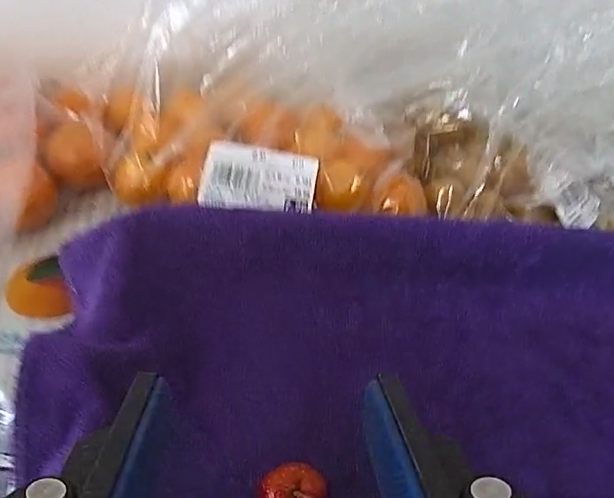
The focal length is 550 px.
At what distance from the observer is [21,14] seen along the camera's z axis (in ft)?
0.922

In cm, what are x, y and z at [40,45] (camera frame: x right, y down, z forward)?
(-16.6, -12.9, 29.6)

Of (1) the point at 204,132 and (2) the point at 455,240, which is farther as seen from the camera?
(1) the point at 204,132

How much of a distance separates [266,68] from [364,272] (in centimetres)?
12.2

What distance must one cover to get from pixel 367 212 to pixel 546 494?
0.479ft

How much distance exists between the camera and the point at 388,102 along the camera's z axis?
0.990ft

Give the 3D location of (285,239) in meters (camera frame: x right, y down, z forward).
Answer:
(-0.009, -0.004, 0.233)

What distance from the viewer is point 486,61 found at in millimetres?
298

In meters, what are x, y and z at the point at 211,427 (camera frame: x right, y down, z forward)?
(-0.036, 0.068, 0.197)

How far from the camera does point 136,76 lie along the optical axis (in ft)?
0.870

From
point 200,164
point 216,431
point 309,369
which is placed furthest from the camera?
point 200,164

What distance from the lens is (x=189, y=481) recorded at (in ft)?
0.593

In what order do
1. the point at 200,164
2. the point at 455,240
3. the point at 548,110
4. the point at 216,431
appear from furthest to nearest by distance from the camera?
the point at 548,110
the point at 200,164
the point at 455,240
the point at 216,431

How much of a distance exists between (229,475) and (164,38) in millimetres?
211

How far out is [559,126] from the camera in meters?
0.291

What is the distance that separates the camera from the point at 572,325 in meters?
0.251

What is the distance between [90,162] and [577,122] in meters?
0.282

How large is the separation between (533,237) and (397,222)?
2.79 inches

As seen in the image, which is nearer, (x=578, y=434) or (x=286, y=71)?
(x=578, y=434)

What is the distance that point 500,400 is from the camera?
0.221m

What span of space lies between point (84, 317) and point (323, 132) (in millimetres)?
154

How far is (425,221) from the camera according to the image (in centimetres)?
24.4

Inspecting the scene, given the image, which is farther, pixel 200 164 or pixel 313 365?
pixel 200 164
